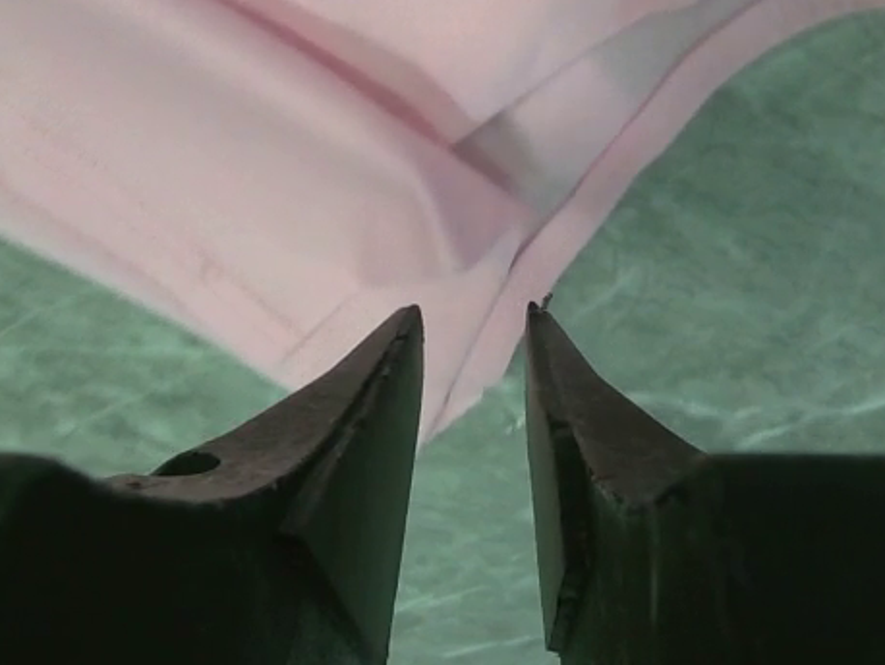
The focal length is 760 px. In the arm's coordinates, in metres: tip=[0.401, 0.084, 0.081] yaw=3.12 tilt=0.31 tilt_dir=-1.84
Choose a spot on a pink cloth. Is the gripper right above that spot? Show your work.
Pink cloth: at (300, 57)
Where the gripper would land: (463, 188)
Gap right in the picture: about -0.038 m
Gap up in the picture: about 0.032 m
Picture right, in the arm's axes = (cos(yaw), sin(yaw)) = (cos(3.12), sin(3.12)) = (-1.000, 0.022)
Picture up, in the arm's axes = (-sin(yaw), cos(yaw)) = (-0.022, -1.000)
Move = gap right * picture right + gap up * picture up = -0.038 * (-1.000, 0.022) + 0.032 * (-0.022, -1.000) = (0.037, -0.033) m
Goal = tip + move = (0.401, 0.084) + (0.037, -0.033) = (0.438, 0.051) m
Distance to move = sqrt(0.037^2 + (-0.033)^2) = 0.050 m
Lined up (within 0.02 m)? 0.050 >= 0.02, so no
